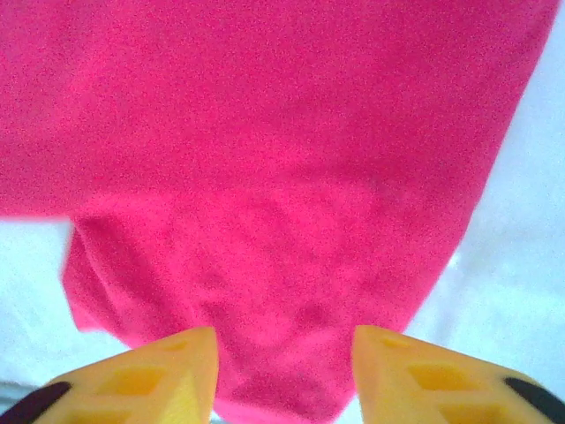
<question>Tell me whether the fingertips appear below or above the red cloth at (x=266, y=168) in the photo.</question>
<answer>below</answer>
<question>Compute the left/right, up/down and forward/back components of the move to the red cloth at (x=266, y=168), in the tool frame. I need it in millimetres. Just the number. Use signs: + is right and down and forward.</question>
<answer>[-7, -21, 82]</answer>
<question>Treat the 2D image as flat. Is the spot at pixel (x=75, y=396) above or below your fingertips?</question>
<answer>below</answer>
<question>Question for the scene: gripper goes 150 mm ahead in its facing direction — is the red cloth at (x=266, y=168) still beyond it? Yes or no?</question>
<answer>no</answer>
